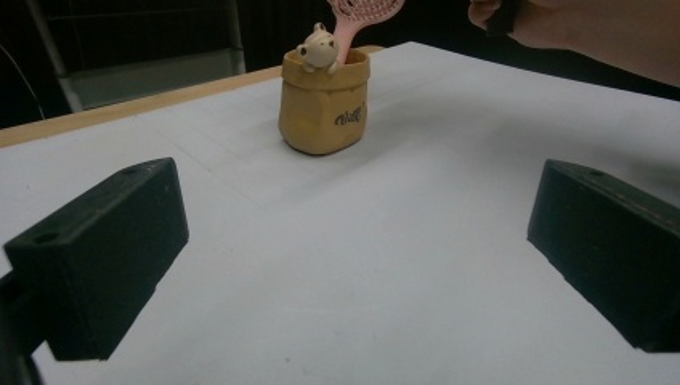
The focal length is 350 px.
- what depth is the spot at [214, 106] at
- 39.8 centimeters
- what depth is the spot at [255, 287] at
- 19.4 centimeters
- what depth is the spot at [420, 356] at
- 16.6 centimeters
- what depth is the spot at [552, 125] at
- 39.6 centimeters
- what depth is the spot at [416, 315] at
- 18.4 centimeters
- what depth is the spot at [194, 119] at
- 36.7 centimeters
